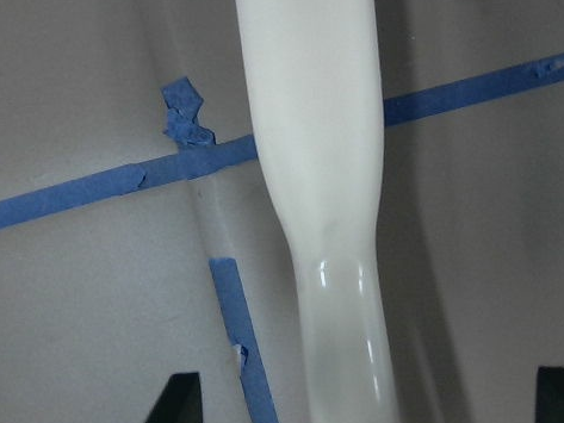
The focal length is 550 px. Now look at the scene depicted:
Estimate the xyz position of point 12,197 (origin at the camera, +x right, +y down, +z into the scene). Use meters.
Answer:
(-0.099, -0.005, 0.213)

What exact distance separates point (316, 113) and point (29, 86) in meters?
0.117

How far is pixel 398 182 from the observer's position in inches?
8.08

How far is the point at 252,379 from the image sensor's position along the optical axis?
215 millimetres

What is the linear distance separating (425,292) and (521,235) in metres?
0.043

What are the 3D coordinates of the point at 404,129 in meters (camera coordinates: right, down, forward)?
(0.046, -0.031, 0.203)

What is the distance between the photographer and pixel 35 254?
0.704ft

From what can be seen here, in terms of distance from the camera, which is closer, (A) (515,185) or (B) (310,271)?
(B) (310,271)

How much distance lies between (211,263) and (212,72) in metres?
0.071

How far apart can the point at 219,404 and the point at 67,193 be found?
98mm

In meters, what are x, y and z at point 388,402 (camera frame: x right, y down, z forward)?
(0.032, 0.058, 0.170)

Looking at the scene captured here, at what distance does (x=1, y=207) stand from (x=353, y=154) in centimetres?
13.7

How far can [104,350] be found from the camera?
21.7 cm

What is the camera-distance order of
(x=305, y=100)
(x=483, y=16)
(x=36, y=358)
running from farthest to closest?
(x=36, y=358)
(x=483, y=16)
(x=305, y=100)

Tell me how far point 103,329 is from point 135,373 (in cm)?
2.1

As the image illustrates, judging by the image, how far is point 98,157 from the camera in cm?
21.0

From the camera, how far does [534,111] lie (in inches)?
7.88

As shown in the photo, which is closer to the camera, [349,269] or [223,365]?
[349,269]

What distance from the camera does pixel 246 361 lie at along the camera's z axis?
0.705 feet

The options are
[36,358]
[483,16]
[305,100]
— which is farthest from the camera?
[36,358]

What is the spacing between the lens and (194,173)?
0.685 ft

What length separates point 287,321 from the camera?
21.3cm
